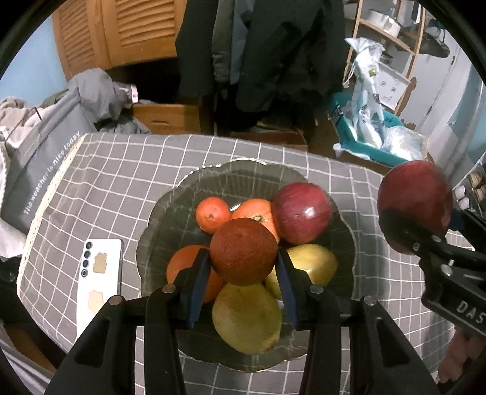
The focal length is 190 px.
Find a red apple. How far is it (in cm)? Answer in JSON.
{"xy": [301, 212], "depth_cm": 16.8}
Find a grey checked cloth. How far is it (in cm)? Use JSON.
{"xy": [127, 170], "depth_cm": 27.4}
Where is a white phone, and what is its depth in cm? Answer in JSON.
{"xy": [99, 279], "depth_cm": 17.9}
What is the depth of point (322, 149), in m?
0.53
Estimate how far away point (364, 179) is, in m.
0.27
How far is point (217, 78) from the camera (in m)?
0.42
